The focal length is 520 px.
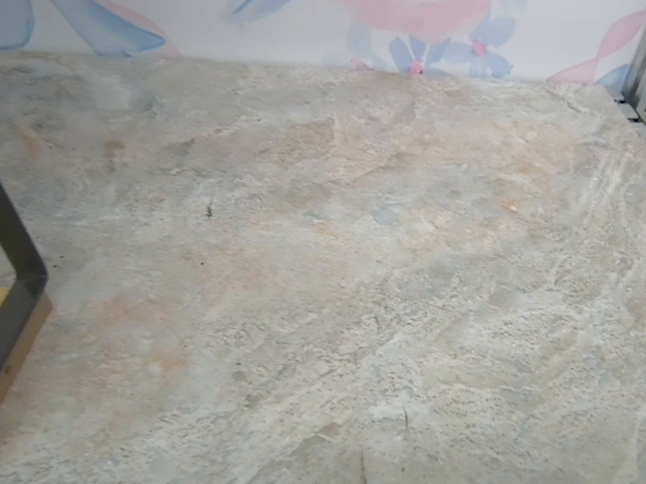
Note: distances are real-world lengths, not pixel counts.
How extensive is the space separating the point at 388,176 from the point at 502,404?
0.158 meters

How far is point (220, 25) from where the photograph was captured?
1.435 ft

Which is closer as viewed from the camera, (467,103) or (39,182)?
(39,182)

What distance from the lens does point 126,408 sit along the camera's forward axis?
0.743ft

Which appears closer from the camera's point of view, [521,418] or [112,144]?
[521,418]

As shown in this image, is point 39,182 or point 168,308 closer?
point 168,308

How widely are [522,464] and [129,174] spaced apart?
0.839 feet

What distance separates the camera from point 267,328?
0.823 ft

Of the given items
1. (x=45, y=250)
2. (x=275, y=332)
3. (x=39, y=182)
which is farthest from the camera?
(x=39, y=182)

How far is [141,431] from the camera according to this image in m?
0.219

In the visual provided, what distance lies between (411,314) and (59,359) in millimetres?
150

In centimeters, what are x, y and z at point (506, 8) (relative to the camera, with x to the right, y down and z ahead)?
(15.3, -18.2, 41.5)

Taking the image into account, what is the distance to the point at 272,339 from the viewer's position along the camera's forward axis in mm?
247

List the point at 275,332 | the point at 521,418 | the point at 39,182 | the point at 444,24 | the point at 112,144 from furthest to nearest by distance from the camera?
the point at 444,24 > the point at 112,144 > the point at 39,182 > the point at 275,332 > the point at 521,418

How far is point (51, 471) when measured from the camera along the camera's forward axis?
0.690 ft

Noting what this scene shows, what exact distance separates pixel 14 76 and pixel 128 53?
8.4 cm

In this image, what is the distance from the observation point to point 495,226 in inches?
11.68

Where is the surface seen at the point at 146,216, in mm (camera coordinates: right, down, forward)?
(-88, -12, 304)

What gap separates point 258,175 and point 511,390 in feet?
0.621

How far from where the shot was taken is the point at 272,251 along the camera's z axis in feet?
0.936

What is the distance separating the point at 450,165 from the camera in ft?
1.106

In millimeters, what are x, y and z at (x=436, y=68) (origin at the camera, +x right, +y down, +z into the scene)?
(101, -143, 451)

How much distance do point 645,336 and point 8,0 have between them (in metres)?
0.470
